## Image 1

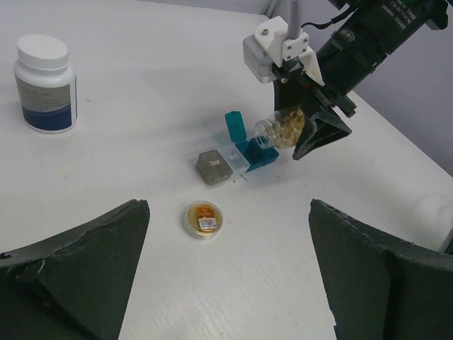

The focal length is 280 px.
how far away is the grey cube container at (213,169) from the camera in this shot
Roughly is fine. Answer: The z-distance from the camera to the grey cube container at (213,169) is 32 cm.
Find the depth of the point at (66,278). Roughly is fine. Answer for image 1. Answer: The estimated depth of the point at (66,278) from the camera is 8 cm.
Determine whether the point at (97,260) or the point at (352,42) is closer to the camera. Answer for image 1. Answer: Depth-wise, of the point at (97,260) and the point at (352,42), the nearer is the point at (97,260).
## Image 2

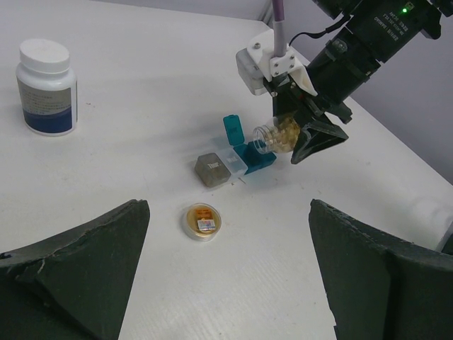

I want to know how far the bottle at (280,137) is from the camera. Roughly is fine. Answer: From the viewpoint of this photo, the bottle at (280,137) is 35 cm away.
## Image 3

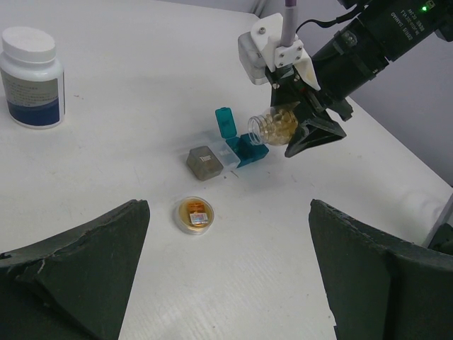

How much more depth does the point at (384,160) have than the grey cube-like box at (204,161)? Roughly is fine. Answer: Seen from the camera, the point at (384,160) lies further off than the grey cube-like box at (204,161) by about 23 cm.
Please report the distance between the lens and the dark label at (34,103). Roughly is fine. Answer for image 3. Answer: The dark label at (34,103) is at a depth of 26 cm.
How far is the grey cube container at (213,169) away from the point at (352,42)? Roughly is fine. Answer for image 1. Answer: The straight-line distance between the grey cube container at (213,169) and the point at (352,42) is 19 cm.
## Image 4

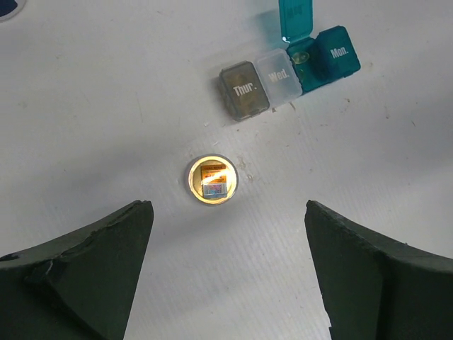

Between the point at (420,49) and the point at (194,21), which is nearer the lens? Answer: Of the point at (194,21) and the point at (420,49), the lower depth value goes to the point at (194,21).
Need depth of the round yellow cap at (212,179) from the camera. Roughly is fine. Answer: In camera coordinates, the round yellow cap at (212,179) has a depth of 21 cm.
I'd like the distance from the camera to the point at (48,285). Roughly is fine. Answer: The camera's distance to the point at (48,285) comes out to 7 cm.
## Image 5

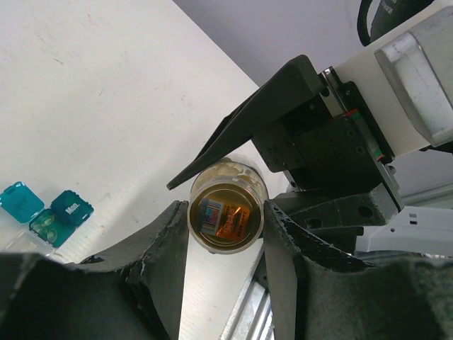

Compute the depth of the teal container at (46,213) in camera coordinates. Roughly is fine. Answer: The range from the camera to the teal container at (46,213) is 30 cm.
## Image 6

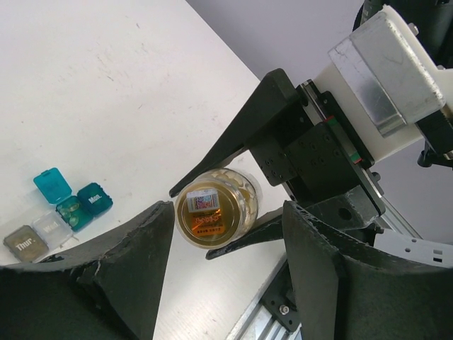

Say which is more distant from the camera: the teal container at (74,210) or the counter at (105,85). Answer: Of the two, the teal container at (74,210) and the counter at (105,85), the farther is the counter.
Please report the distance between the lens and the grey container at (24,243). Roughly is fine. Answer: Looking through the camera, the grey container at (24,243) is about 30 cm away.
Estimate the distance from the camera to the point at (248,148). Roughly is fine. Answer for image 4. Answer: The camera is separated from the point at (248,148) by 23 cm.
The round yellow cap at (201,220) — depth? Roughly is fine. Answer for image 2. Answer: Relative to the camera, the round yellow cap at (201,220) sits at a depth of 28 cm.
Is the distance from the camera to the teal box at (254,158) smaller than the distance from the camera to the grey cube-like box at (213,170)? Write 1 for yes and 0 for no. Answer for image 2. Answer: 0
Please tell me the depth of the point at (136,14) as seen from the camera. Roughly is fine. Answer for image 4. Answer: The range from the camera to the point at (136,14) is 21 cm.
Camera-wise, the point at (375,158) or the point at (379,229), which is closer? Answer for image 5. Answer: Of the point at (375,158) and the point at (379,229), the camera is closer to the point at (375,158).
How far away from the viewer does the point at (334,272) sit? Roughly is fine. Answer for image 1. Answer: The estimated depth of the point at (334,272) from the camera is 11 cm.
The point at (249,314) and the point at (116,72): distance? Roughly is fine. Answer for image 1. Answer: The point at (116,72) lies at a distance from the point at (249,314) of about 36 cm.
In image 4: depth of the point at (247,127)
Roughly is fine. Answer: The image puts the point at (247,127) at a depth of 23 cm.
